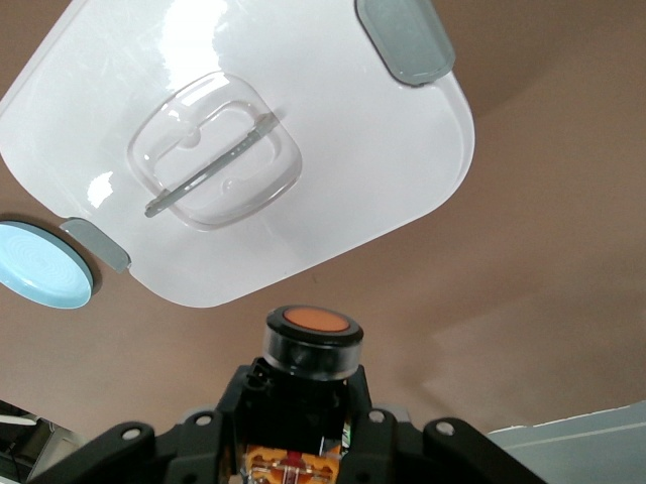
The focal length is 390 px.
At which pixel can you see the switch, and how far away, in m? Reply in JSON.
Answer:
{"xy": [312, 341], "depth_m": 0.122}

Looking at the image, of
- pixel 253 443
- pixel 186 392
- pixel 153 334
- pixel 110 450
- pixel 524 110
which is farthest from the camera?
pixel 186 392

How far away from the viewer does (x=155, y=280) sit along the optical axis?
372 millimetres

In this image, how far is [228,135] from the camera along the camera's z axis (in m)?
0.265

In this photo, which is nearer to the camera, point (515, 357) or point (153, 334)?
point (515, 357)

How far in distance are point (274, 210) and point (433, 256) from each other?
0.272 meters

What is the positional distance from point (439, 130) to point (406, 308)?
1.223 ft

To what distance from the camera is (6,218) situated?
1.903 ft

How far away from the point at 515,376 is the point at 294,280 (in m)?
0.396

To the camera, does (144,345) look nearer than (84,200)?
No

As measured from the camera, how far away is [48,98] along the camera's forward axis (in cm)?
26.5

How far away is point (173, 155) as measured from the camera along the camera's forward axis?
0.282 meters

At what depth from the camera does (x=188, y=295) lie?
378mm

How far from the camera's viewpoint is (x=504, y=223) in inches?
17.79

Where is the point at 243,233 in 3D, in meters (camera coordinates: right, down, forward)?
(-0.066, -0.008, 0.317)

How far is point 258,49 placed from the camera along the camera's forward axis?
0.733 feet

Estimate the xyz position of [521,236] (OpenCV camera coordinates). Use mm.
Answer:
(232, -8, 460)

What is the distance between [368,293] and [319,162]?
327 millimetres
